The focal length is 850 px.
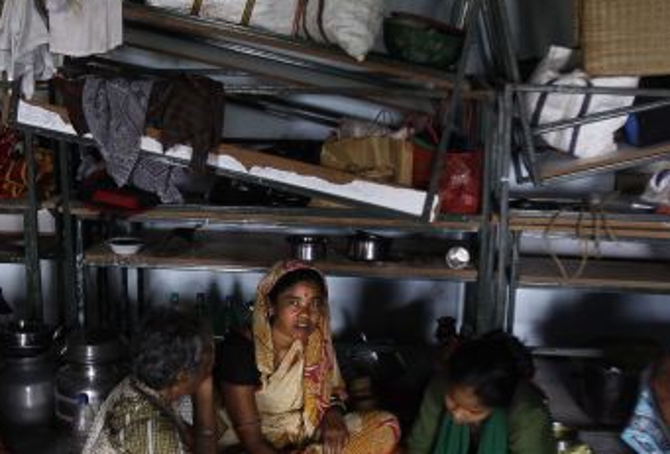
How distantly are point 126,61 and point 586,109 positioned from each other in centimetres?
271

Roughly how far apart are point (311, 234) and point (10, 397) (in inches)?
73.6

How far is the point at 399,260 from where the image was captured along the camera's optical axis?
186 inches

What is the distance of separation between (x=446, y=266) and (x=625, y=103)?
46.9 inches

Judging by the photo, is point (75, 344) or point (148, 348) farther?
point (75, 344)

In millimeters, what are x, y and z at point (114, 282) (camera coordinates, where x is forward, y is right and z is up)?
(5531, -1465, -365)

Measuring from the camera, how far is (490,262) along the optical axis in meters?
4.49

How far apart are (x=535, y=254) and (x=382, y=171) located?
1450 millimetres

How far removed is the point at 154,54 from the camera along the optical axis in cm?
517

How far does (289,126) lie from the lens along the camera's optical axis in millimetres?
5380

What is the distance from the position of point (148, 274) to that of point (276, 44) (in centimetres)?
206

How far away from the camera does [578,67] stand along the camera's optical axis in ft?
14.1

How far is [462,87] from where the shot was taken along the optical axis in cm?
433

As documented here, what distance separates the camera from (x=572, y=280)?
14.8ft

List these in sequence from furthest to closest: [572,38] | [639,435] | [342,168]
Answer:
1. [572,38]
2. [342,168]
3. [639,435]

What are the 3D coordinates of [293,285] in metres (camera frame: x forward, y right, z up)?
(3.31, -0.16, -0.23)

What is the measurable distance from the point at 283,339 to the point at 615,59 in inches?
79.8

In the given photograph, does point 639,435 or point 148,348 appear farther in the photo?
point 639,435

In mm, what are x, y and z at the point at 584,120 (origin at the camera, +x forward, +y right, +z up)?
(4275, 1204, 511)

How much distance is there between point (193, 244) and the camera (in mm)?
5024

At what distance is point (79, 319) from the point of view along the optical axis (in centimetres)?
470

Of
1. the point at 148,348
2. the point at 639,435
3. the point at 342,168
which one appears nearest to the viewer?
the point at 148,348

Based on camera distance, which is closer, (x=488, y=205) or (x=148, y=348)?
(x=148, y=348)
